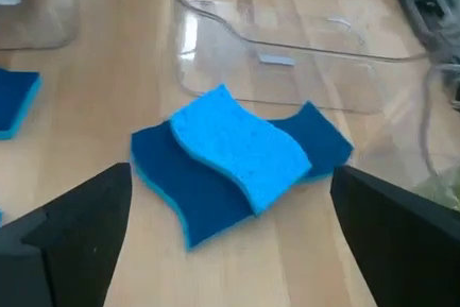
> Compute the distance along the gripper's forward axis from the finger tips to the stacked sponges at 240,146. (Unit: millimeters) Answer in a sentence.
Only counting the approach direction, the stacked sponges at 240,146 are forward of the fingertip plane by 153 millimeters.
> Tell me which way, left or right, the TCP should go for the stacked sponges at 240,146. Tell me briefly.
The stacked sponges at 240,146 lie to the gripper's right.
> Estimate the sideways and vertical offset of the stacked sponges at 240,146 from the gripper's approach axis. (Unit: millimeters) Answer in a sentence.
It's 24 millimeters right and 54 millimeters down in the gripper's frame.
